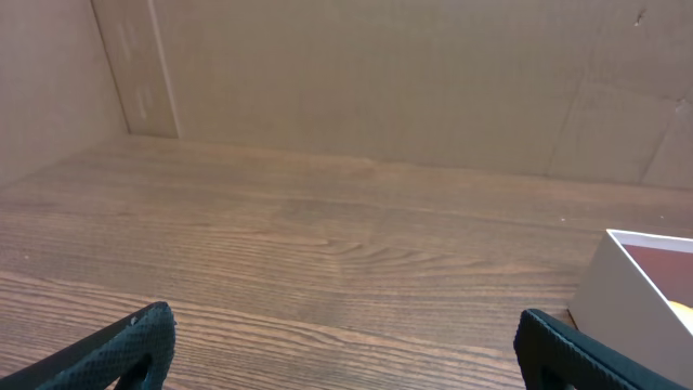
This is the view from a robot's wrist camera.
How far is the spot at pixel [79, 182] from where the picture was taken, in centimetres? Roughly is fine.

About 51 cm.

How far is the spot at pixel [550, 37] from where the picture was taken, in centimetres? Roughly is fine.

About 48 cm.

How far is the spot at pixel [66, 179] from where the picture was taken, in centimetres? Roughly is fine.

About 51 cm.

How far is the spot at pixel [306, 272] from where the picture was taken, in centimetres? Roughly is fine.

About 36 cm.

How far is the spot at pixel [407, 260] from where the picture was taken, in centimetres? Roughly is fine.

About 38 cm.

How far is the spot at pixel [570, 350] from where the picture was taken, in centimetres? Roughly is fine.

About 7 cm.

